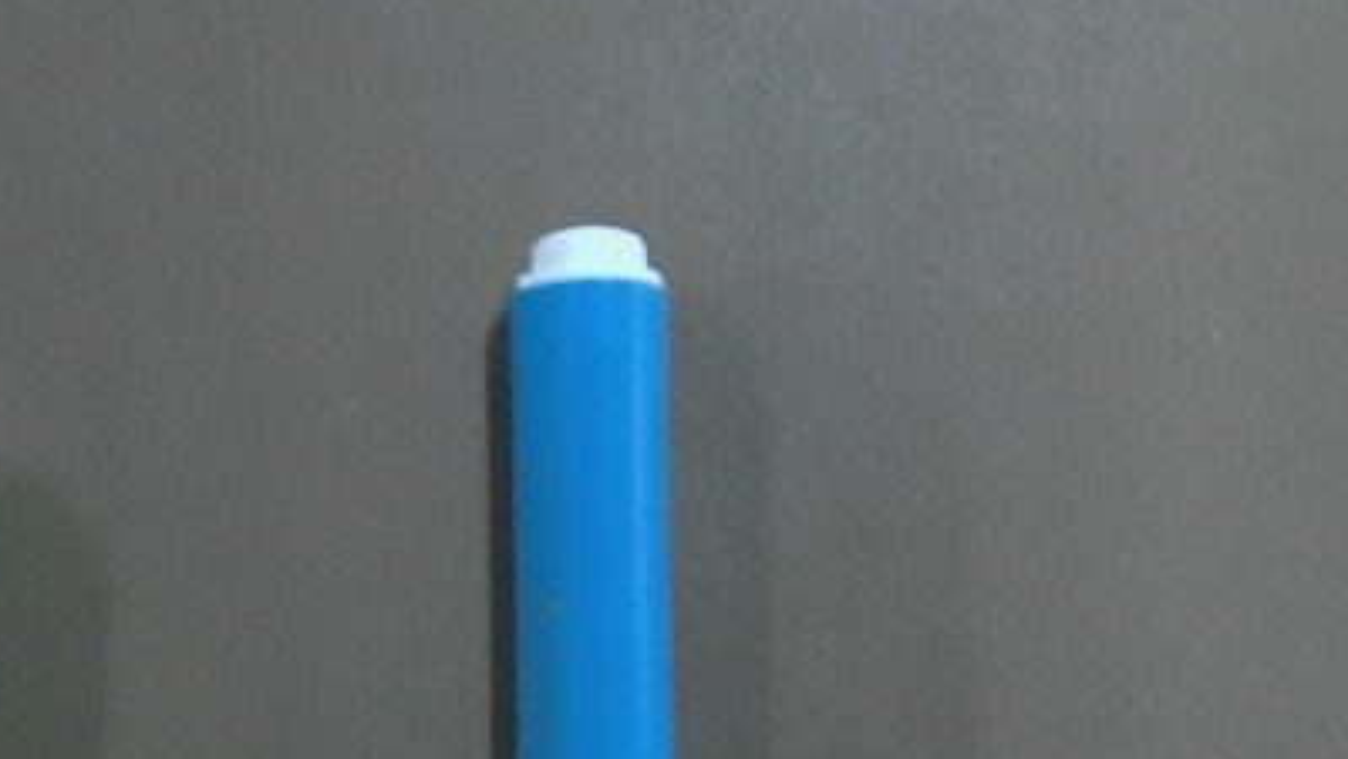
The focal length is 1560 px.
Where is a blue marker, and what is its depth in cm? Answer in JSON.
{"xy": [588, 325], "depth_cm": 15.3}
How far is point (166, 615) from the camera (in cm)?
16.2
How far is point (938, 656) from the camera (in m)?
0.165
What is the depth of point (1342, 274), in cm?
17.0
